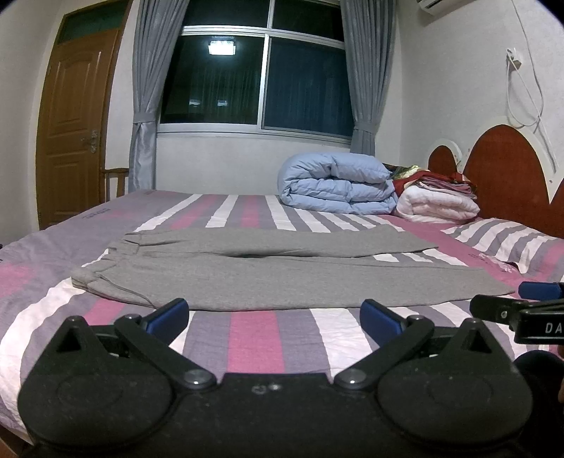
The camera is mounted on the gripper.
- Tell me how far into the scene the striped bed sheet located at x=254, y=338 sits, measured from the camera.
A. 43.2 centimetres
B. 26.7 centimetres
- B. 26.7 centimetres
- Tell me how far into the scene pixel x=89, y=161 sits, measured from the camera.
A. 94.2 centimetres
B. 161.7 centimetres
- B. 161.7 centimetres
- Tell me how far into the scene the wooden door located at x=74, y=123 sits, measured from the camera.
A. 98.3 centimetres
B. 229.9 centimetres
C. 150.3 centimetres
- C. 150.3 centimetres
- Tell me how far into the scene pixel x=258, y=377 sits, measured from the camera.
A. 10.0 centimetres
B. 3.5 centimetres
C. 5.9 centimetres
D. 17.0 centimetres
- C. 5.9 centimetres
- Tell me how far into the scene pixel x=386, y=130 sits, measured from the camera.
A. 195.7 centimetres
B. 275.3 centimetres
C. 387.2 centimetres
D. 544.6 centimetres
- A. 195.7 centimetres
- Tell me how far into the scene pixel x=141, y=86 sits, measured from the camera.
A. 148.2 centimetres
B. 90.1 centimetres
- A. 148.2 centimetres
